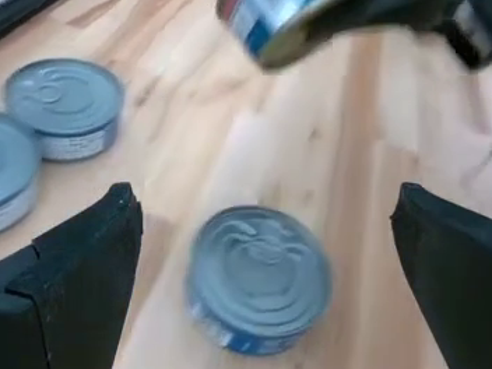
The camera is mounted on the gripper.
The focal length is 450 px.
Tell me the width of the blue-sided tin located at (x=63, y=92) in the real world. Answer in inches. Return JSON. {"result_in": 3.2}
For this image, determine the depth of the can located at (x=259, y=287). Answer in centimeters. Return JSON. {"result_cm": 26.8}
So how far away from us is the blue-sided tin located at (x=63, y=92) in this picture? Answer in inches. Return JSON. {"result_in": 13.7}
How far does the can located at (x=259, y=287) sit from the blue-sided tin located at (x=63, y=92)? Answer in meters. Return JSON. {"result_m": 0.206}
